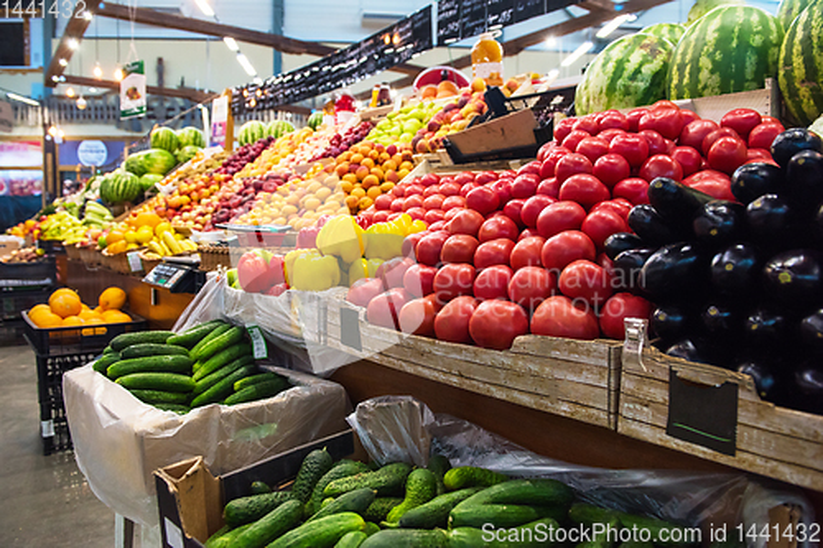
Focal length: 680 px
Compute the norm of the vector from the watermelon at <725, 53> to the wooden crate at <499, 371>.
0.79 m
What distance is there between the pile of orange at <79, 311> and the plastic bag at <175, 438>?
1.44 m
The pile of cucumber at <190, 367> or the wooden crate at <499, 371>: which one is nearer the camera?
The wooden crate
